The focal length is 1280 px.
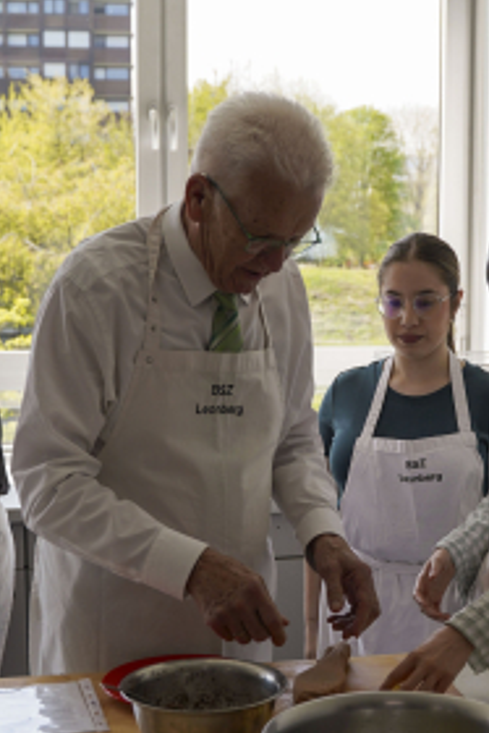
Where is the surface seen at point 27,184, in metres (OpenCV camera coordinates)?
(-0.68, -0.57, 4.13)

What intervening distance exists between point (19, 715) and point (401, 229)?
306 cm

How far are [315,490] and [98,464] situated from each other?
1.30 feet

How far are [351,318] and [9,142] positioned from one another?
48.9 inches

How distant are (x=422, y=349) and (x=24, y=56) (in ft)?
6.41

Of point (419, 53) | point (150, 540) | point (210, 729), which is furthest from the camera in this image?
point (419, 53)

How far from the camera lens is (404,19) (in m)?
4.34

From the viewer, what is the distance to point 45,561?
2.10 m

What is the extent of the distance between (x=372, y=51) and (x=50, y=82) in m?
1.06

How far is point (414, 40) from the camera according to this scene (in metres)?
4.36

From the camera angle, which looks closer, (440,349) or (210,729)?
(210,729)

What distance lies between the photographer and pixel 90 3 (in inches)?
163

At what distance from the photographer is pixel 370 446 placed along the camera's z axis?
9.12 feet

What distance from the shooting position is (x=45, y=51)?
414cm

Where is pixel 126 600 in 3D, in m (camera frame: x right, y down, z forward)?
(-0.18, 0.36, 1.99)

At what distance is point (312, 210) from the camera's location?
72.1 inches

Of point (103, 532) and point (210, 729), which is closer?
point (210, 729)

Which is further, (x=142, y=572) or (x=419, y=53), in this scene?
(x=419, y=53)

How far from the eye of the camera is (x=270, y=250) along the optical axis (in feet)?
6.07

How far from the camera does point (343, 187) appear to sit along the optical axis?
4322 millimetres

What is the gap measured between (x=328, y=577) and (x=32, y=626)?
155cm

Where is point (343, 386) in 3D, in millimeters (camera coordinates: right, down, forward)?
(227, 45, 2910)

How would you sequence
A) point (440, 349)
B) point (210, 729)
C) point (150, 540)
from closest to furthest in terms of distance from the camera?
point (210, 729)
point (150, 540)
point (440, 349)
